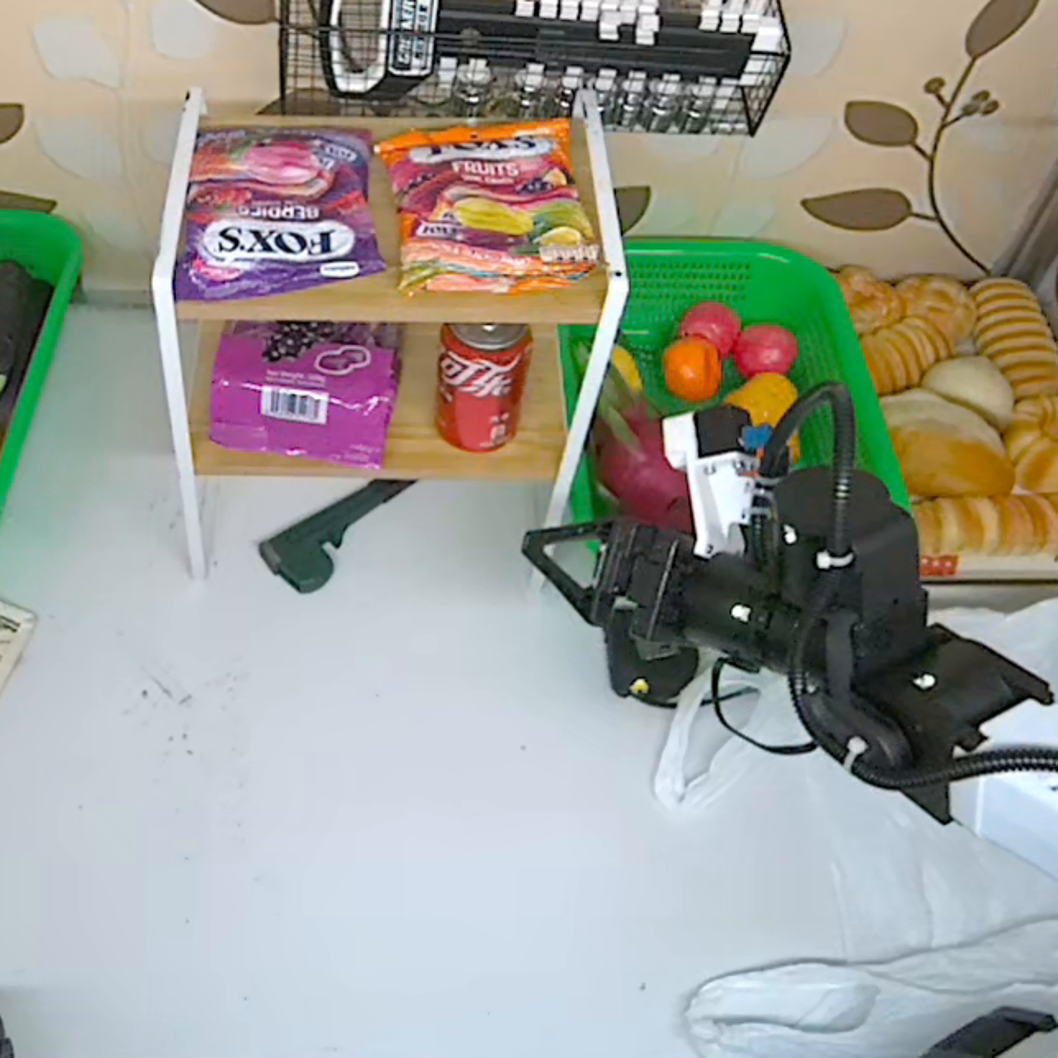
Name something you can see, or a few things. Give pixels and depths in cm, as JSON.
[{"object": "orange fruit candy bag", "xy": [477, 219], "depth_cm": 77.0}, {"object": "purple grape candy bag", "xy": [309, 390], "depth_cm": 85.5}, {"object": "purple Fox's candy bag", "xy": [252, 220], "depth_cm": 77.8}]
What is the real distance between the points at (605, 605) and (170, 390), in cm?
32.2
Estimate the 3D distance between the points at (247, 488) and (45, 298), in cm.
25.8
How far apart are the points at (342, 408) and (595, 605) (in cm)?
24.5
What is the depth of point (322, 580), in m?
1.013
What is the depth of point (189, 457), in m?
0.880
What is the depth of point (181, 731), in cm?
93.4
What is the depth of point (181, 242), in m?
0.767
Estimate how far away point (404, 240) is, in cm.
77.5
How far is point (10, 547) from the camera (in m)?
1.050
